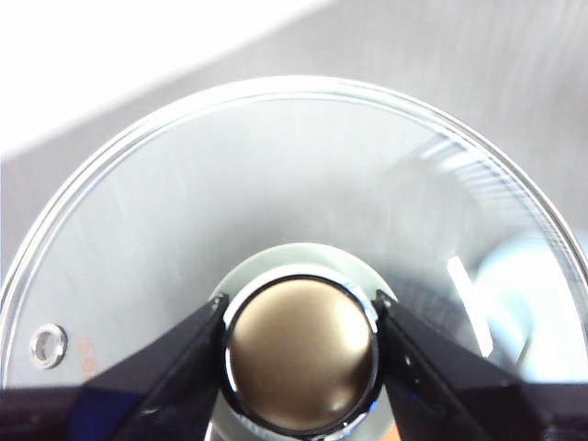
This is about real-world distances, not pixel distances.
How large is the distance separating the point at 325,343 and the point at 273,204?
42.8 centimetres

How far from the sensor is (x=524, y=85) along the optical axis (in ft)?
1.94

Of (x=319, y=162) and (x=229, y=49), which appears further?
(x=229, y=49)

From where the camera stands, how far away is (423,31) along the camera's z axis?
0.68m

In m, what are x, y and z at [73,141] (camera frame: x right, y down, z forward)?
(-0.353, -0.125, 0.653)

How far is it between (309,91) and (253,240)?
0.23 metres

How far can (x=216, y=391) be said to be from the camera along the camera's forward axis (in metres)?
0.11

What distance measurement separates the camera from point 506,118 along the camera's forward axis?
565 mm

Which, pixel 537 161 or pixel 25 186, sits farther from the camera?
pixel 25 186

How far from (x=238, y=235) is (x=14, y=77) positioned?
1.280ft

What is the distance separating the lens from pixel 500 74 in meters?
0.61

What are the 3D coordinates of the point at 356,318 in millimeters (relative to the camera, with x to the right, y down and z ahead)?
(14, 25, 106)

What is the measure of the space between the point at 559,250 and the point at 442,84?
1.579ft

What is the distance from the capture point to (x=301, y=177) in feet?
1.73

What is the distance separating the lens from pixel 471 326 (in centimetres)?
37.8

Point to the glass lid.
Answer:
[276,211]

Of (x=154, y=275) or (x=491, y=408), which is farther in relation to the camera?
(x=154, y=275)

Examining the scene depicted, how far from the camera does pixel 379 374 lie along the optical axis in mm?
111
